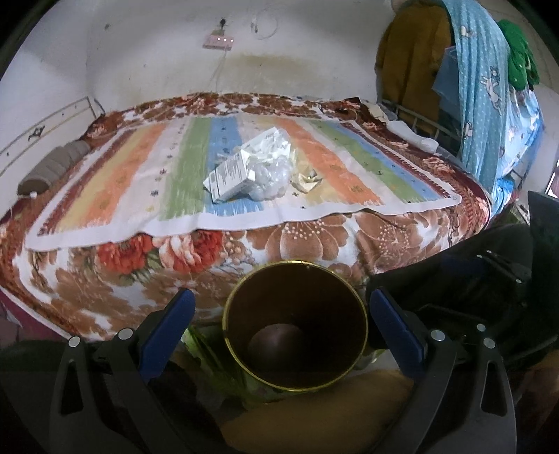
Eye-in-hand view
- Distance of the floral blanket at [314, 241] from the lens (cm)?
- Looks like 40.9 cm.
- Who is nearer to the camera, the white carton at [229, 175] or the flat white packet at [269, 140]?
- The white carton is closer to the camera.
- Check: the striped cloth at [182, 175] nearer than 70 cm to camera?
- yes
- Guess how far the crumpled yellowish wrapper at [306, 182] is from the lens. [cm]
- I'd estimate 50.0 cm.
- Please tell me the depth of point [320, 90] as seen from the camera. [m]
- Depth: 1.272 m.
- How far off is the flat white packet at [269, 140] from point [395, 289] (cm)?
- Looks like 44.4 cm.
